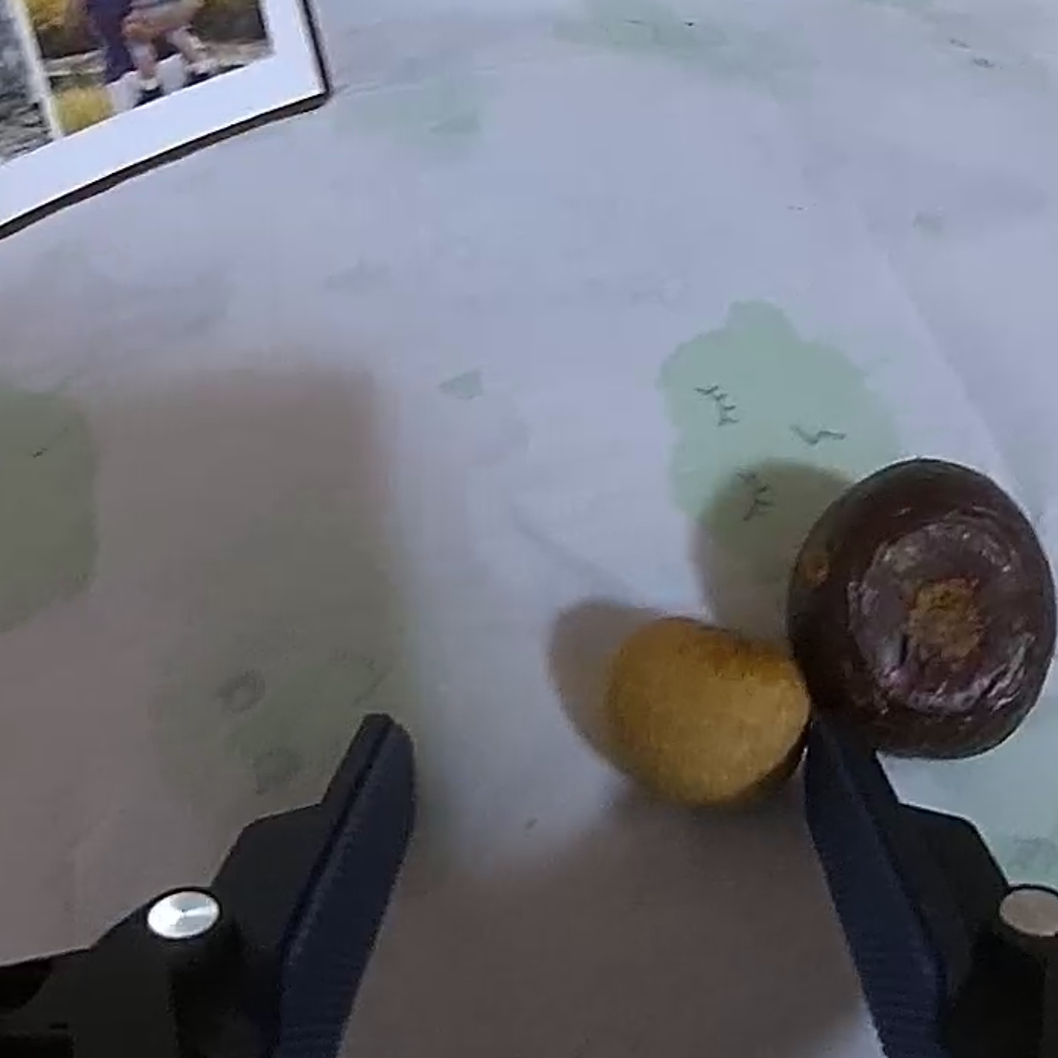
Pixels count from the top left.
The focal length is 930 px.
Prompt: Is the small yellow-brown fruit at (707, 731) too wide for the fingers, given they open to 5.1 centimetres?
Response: No

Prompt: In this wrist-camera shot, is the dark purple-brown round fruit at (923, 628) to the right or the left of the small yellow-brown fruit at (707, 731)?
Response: Right

